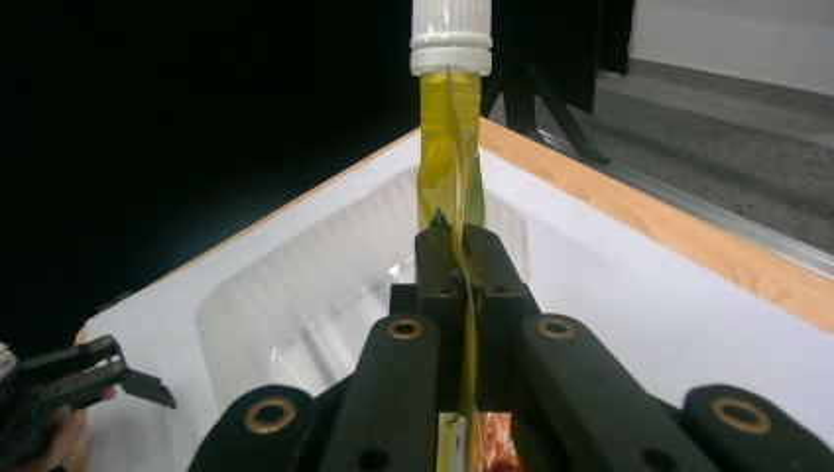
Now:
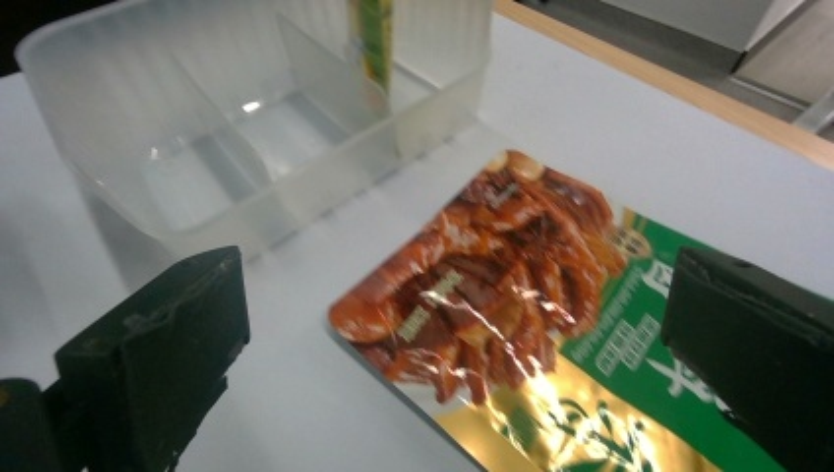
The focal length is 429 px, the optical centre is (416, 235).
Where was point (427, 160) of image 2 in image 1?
hidden
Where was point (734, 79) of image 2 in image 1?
out of view
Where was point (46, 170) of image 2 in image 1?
[204, 359]
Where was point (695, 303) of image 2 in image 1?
on the gripper
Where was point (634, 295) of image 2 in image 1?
out of view
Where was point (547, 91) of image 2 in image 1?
[593, 274]
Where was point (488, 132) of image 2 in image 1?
hidden
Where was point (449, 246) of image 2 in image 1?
[500, 454]
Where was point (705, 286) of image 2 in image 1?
on the gripper
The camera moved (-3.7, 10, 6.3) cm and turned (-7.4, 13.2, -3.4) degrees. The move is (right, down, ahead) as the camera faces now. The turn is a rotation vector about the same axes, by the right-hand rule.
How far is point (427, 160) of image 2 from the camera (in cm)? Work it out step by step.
Same point in image 1: hidden, so can't triangulate
Estimated depth ≈ 28.6 cm
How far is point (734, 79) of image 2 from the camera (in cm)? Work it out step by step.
Same point in image 1: out of view, so can't triangulate
Estimated depth ≈ 138.0 cm
